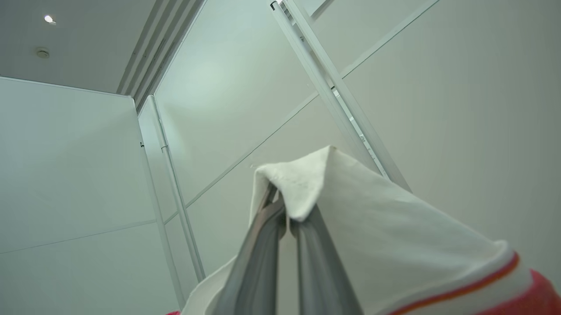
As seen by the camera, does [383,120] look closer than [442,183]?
No

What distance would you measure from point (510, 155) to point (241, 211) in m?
0.753

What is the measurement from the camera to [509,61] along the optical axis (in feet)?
1.339

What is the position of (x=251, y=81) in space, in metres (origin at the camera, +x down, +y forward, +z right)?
(-0.255, 0.728, -0.094)

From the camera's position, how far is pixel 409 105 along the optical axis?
500mm

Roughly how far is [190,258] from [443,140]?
3.361ft

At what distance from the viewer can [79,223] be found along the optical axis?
744mm

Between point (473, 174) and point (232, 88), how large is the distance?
2.385ft

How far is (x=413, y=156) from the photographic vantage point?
19.63 inches

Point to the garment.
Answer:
[395,245]

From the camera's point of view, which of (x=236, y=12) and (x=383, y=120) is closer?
(x=383, y=120)

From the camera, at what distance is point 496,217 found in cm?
41.6

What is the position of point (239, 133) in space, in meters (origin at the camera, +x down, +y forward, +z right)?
(-0.084, 0.779, -0.144)

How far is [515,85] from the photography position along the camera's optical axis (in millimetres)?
405

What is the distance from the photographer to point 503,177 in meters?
0.412

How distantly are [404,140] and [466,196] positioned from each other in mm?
171

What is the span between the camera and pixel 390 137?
52.4 cm

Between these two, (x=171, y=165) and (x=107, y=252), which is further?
(x=171, y=165)
